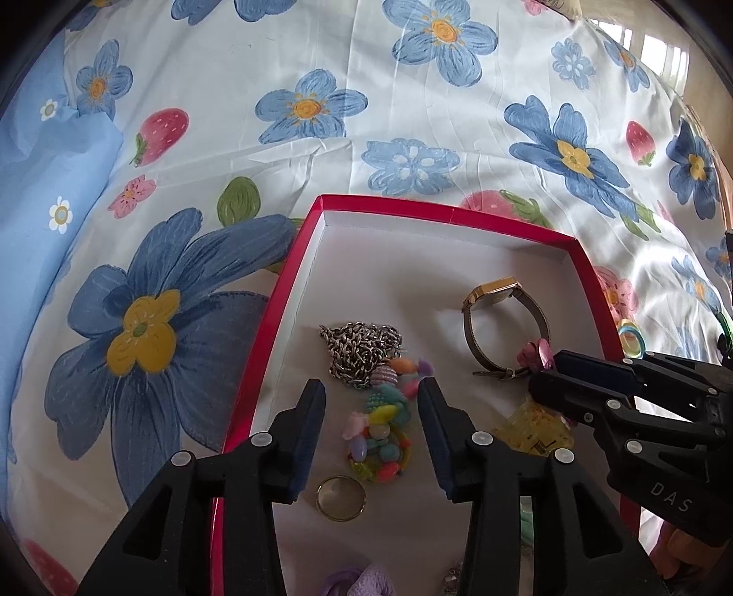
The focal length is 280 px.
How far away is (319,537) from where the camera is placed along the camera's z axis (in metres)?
0.097

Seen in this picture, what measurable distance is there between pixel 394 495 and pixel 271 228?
210mm

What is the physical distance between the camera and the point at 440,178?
0.901 ft

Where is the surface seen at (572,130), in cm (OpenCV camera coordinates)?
(36.4, -33.1, 33.0)

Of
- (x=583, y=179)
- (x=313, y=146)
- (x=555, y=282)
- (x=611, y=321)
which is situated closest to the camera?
(x=611, y=321)

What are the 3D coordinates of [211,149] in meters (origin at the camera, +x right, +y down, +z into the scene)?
(-0.208, -0.214, 0.279)

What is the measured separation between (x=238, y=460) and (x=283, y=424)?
2.1cm

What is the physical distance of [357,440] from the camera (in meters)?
0.116

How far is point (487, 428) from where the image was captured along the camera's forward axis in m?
0.129

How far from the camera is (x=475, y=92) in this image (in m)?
0.298

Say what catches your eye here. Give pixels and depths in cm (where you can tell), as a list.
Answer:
- red box (270, 321): 13.5 cm
- bead bracelet (380, 436)
- silver chain (362, 353)
- gold ring (340, 498)

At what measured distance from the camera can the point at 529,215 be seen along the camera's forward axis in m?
0.246

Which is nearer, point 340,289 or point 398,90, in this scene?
point 340,289

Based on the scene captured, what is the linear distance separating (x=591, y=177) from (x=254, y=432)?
54.6 centimetres

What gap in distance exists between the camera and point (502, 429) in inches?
4.84

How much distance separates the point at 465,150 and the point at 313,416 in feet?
1.139

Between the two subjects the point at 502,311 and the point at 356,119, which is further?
the point at 356,119

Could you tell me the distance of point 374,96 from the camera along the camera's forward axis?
11.59 inches
